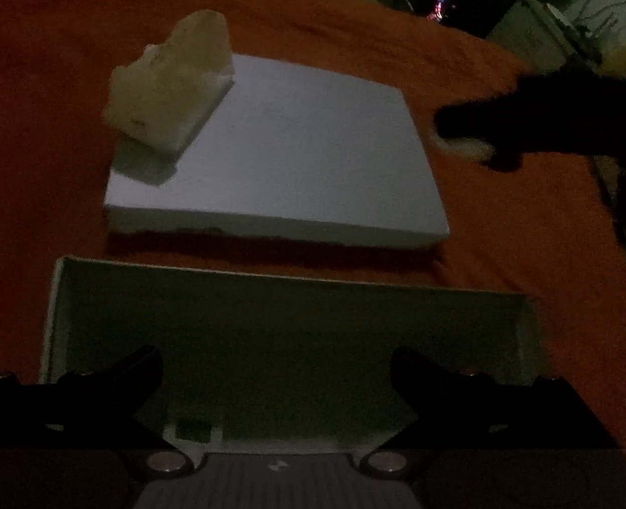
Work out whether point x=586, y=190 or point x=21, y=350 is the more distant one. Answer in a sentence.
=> As for point x=586, y=190 and point x=21, y=350, the farther away is point x=586, y=190.
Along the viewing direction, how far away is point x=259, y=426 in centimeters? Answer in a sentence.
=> Relative to the camera, point x=259, y=426 sits at a depth of 27.6 cm.
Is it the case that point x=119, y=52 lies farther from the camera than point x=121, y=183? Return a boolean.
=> True
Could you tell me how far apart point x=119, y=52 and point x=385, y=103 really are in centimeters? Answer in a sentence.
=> The segment joining point x=119, y=52 and point x=385, y=103 has a length of 35.1 cm.
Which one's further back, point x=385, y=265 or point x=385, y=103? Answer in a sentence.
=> Given point x=385, y=265 and point x=385, y=103, the farther one from the lens is point x=385, y=103.
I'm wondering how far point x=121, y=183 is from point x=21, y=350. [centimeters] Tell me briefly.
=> Point x=21, y=350 and point x=121, y=183 are 16.7 cm apart.
